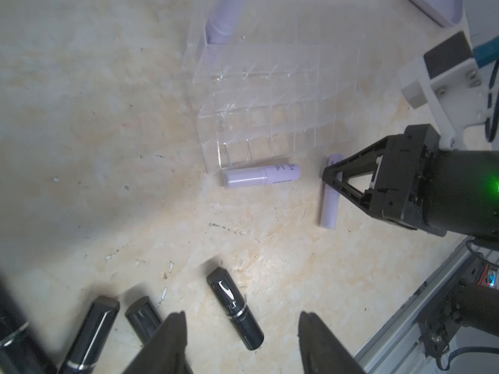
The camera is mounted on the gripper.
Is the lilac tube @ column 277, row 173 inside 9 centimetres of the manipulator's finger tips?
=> no
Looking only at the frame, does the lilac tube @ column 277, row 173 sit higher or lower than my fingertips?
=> higher
